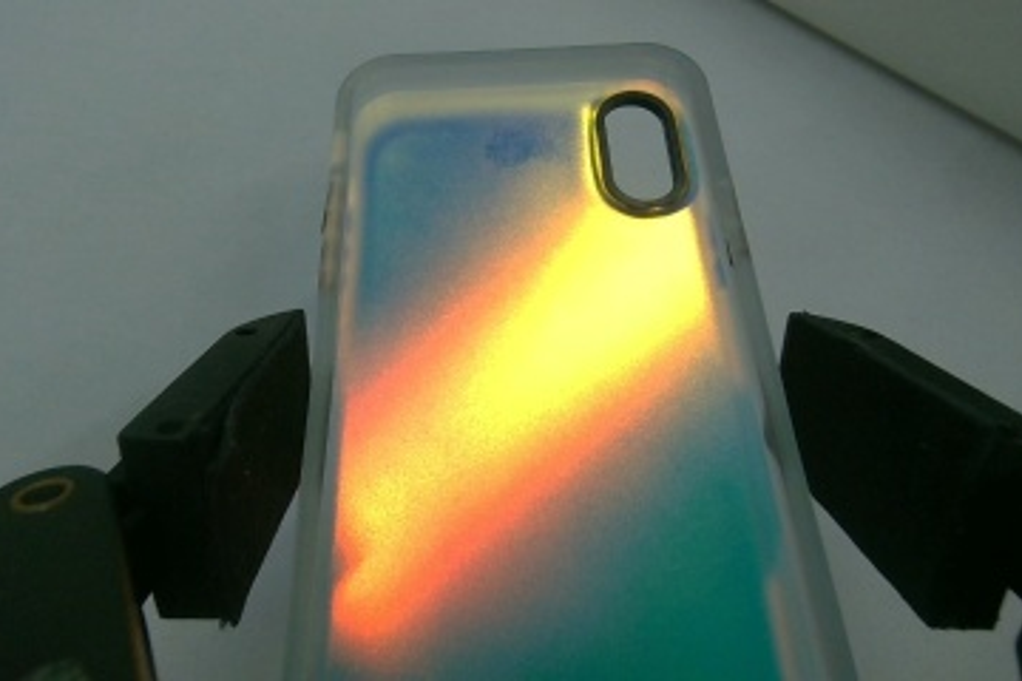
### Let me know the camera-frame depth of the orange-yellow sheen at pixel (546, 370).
8.7 cm.

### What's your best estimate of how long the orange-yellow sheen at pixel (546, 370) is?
6.8 cm.

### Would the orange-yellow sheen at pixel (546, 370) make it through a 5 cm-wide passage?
Yes.

